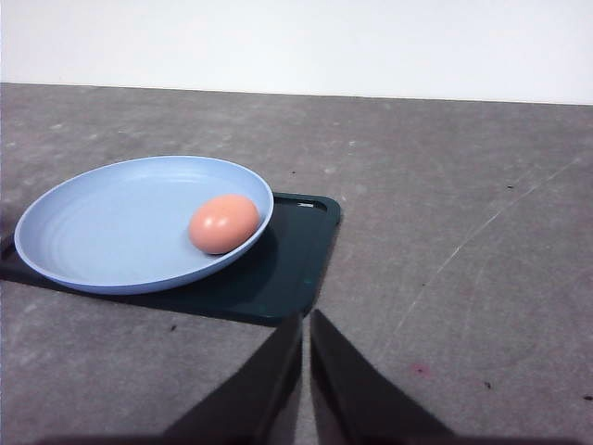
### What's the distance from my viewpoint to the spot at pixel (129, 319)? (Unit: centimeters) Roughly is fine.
28 centimetres.

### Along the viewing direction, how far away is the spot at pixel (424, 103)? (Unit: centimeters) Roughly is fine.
66 centimetres.

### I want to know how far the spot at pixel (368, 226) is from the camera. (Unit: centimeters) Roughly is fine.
37 centimetres.

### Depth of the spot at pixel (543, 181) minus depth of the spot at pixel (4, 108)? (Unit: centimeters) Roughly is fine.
-23 centimetres.

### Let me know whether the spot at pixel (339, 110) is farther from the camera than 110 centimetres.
No.

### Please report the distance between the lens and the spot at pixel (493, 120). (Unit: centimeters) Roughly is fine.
59 centimetres.

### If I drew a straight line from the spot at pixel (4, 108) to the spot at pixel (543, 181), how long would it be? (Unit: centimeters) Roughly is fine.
78 centimetres.

